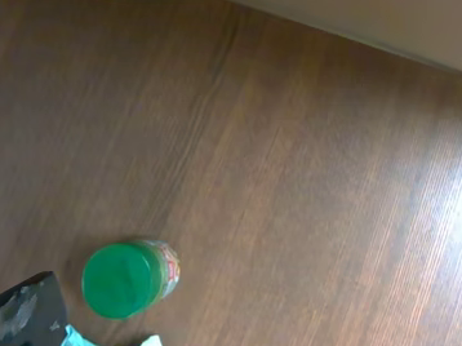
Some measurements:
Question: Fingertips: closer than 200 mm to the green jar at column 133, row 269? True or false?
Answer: False.

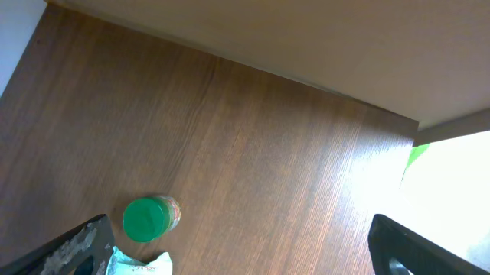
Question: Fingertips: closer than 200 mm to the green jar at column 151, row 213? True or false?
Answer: False.

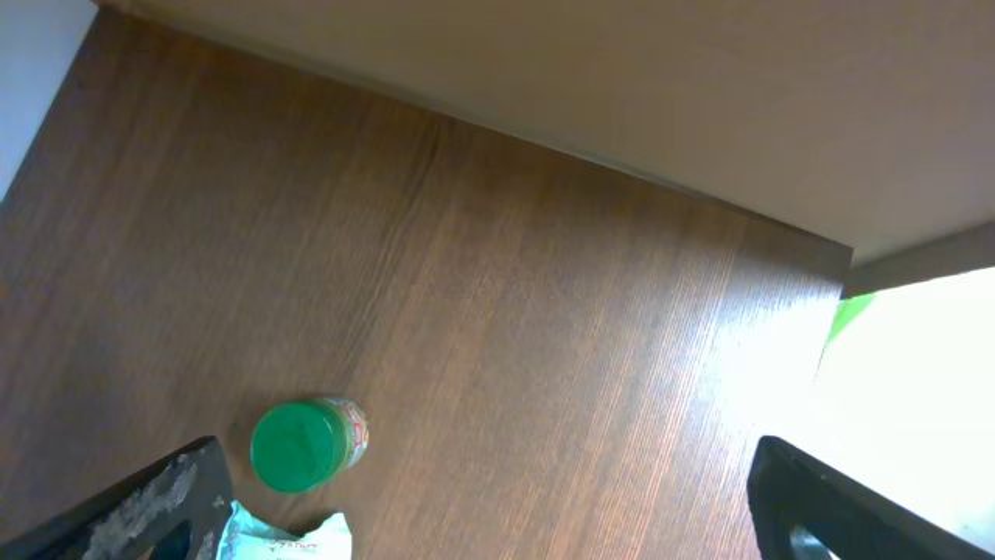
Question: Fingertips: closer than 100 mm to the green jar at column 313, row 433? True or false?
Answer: False.

